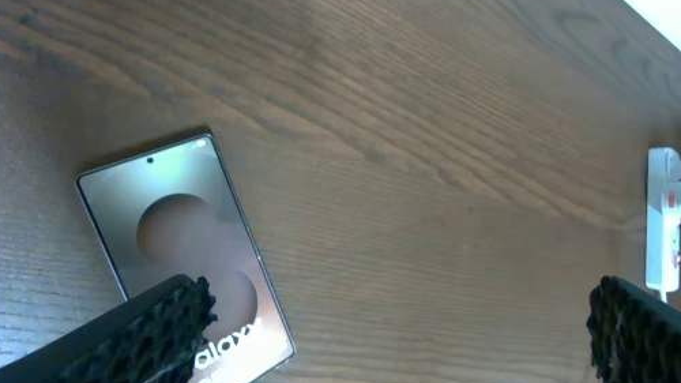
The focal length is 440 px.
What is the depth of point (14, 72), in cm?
23.7
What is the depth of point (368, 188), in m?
0.366
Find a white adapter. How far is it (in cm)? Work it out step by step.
Pixel: (672, 192)
Edges: (671, 291), (674, 150)
Size in pixels = √((674 − 671)² + (291 − 150)²) = 141 px
Physical size ≈ 20.5 cm
Distance = focal length × physical size ÷ size in pixels = 440 × 20.5 ÷ 141 = 64.0 cm
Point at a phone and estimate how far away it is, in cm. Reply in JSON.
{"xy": [160, 198], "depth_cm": 26.8}
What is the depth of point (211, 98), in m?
0.298
